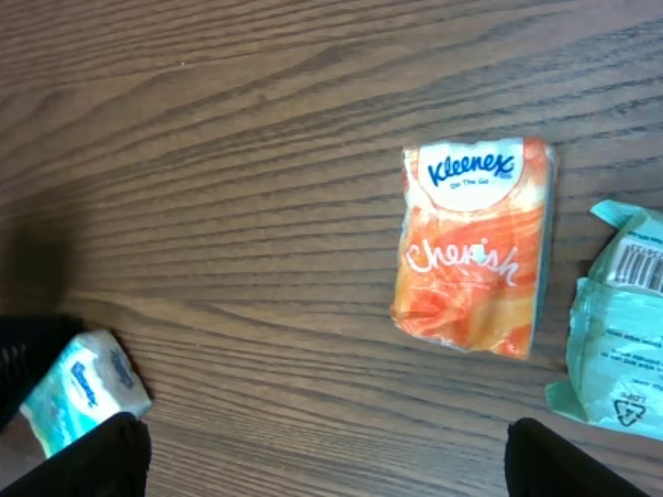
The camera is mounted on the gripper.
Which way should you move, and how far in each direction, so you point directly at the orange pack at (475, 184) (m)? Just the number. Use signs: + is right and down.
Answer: 0.046, -0.025
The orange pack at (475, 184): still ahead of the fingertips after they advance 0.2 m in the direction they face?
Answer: no
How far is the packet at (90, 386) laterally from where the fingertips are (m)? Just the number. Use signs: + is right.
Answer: -0.136
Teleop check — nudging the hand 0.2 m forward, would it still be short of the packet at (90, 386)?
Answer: no
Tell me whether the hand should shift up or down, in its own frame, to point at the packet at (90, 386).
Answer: down
